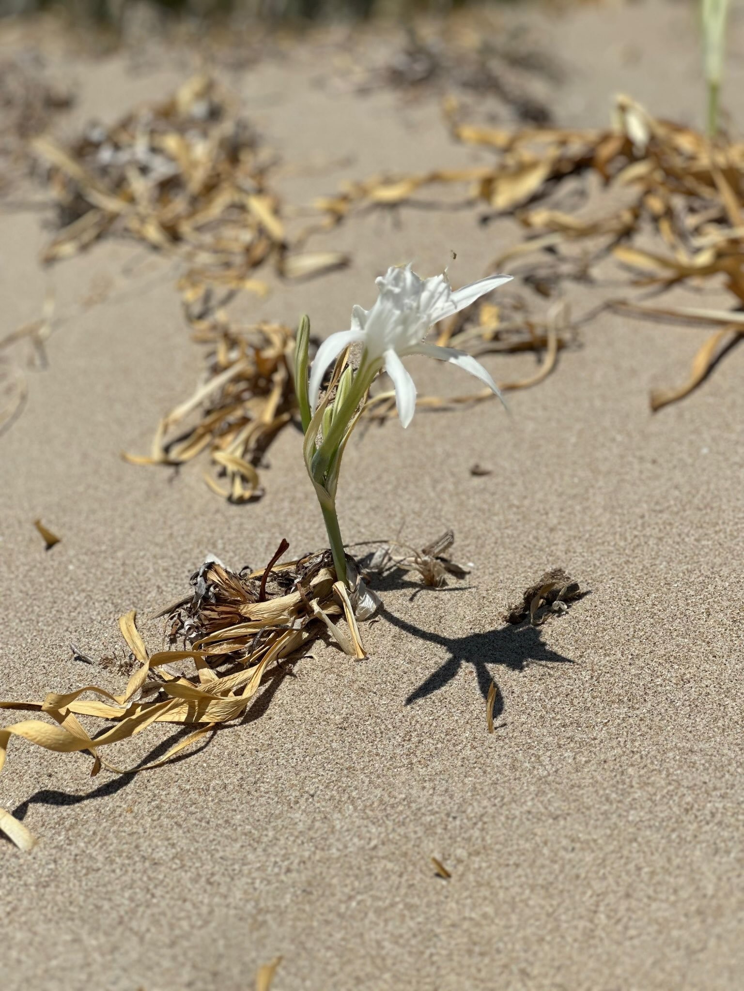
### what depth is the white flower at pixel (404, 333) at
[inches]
Depth: 27 in.

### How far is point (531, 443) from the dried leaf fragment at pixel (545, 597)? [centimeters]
Approximately 19 cm.

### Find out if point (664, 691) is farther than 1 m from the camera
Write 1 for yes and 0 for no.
0

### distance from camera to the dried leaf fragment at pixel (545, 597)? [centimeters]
81 cm or so.

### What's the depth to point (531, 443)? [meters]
I'd say 0.97 m.

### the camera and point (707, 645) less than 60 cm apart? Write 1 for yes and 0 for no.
0

